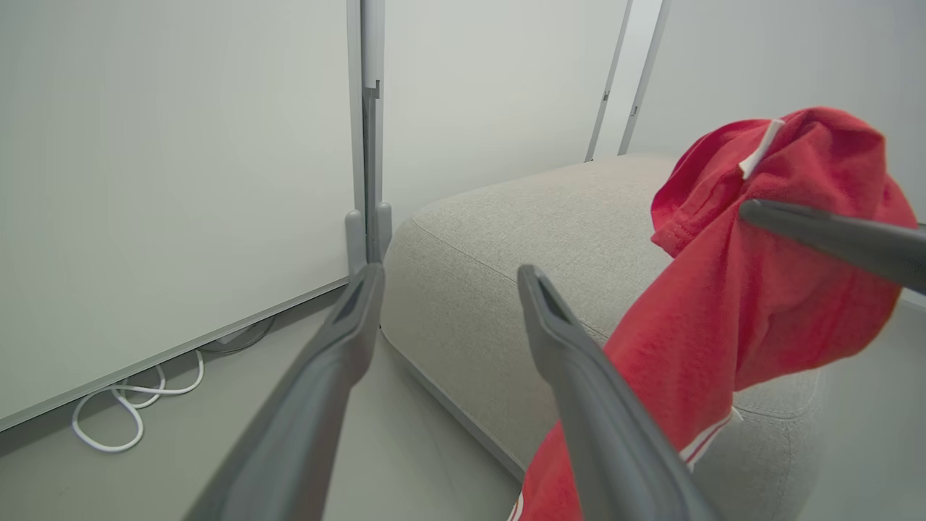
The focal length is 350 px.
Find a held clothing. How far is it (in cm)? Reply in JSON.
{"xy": [723, 318], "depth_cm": 15.6}
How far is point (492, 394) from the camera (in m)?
0.424
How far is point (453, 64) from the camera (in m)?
0.779
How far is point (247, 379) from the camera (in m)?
0.629
